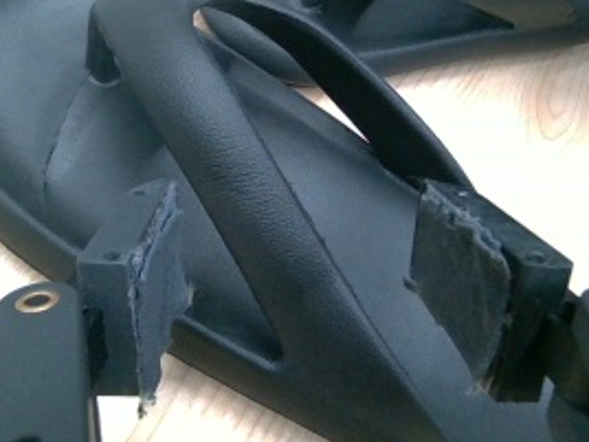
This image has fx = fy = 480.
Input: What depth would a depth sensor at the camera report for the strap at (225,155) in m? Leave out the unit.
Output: 0.127
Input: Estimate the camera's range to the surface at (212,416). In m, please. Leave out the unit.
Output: 0.151
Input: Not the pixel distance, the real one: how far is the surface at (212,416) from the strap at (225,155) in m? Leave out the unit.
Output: 0.084
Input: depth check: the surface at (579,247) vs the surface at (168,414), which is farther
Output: surface at (579,247)
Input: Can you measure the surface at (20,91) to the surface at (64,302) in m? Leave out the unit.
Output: 0.124
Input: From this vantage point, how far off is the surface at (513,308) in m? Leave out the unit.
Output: 0.081
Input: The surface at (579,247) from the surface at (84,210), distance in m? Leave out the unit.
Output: 0.227
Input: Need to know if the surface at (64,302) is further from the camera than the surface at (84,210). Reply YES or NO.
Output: NO
